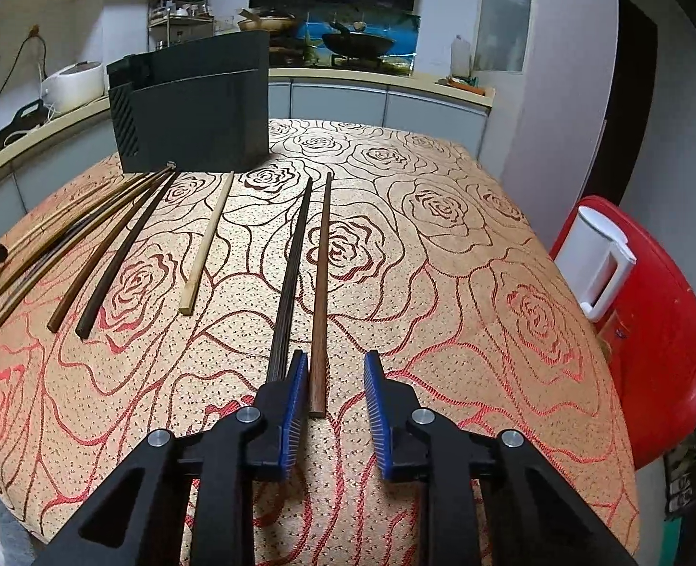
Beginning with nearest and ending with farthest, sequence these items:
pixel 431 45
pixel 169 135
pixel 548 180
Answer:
pixel 169 135, pixel 548 180, pixel 431 45

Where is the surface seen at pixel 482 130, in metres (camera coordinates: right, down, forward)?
(0.517, -0.580, 0.932)

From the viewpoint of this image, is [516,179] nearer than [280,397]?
No

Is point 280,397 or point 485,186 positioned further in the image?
point 485,186

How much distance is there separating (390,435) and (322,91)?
1.17 m

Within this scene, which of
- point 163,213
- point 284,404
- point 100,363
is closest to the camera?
point 284,404

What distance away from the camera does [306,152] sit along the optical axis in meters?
0.36

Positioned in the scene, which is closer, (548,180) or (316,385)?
(316,385)

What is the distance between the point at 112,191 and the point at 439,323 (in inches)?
14.83

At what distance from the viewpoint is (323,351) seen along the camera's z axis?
0.14 m

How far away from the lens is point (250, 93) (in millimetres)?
250

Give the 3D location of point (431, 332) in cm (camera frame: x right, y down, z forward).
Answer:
(4.5, 2.6, 15.5)

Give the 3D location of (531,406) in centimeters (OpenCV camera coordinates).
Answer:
(9.5, 6.3, 12.1)

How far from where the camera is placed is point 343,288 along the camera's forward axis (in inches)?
6.82

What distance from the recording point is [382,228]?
0.23 m

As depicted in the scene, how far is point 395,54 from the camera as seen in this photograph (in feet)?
3.96

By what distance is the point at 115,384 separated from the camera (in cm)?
10.5

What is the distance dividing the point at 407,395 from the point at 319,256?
0.397ft

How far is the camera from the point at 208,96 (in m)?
0.23

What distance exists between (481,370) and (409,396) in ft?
0.23

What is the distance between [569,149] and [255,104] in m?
0.91

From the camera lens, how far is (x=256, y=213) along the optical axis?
230 mm

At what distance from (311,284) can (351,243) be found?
0.05 m
